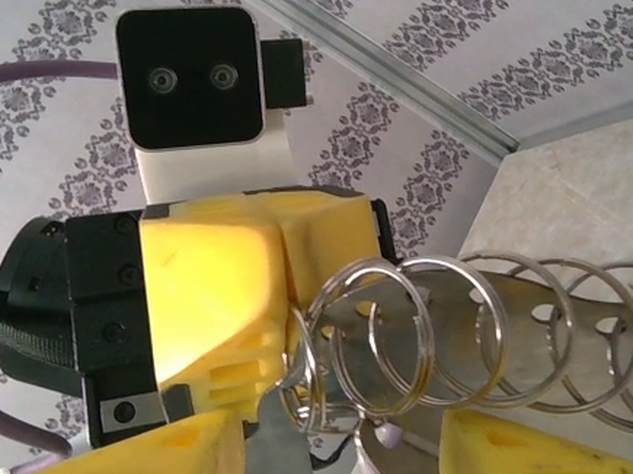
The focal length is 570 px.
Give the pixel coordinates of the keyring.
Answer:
(556,355)

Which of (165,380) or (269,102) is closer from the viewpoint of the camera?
(165,380)

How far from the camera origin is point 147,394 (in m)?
0.173

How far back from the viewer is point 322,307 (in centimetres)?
9.8

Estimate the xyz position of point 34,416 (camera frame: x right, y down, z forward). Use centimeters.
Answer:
(-34.8, 22.2, 72.2)

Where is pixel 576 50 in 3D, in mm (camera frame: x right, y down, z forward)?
(284, -204, 605)

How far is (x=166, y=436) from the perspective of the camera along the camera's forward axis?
8.1 cm

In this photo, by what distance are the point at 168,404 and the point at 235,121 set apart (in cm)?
9.6

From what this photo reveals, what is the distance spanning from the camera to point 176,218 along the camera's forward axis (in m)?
0.118

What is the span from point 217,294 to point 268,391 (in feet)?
0.092

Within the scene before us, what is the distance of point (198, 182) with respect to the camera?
0.600 feet

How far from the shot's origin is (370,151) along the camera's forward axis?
838 millimetres

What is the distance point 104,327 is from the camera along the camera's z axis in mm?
167

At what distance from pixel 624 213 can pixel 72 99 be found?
2.167 feet

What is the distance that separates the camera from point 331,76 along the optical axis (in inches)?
32.51

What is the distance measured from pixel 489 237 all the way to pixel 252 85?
62.2 centimetres

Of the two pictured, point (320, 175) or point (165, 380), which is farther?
point (320, 175)

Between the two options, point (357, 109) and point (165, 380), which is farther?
point (357, 109)
